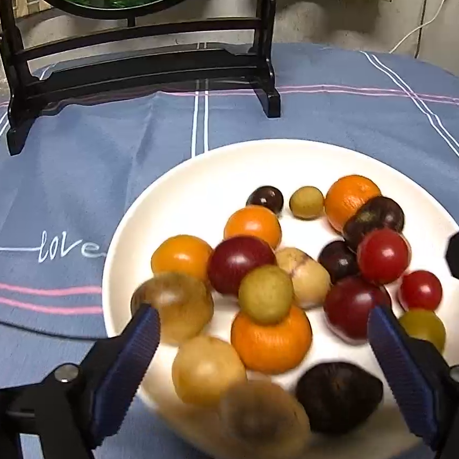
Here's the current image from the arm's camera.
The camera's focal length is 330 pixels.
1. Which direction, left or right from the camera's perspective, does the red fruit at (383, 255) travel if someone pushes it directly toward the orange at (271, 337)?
left
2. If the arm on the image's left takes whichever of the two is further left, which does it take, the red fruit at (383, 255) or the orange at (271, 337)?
the orange
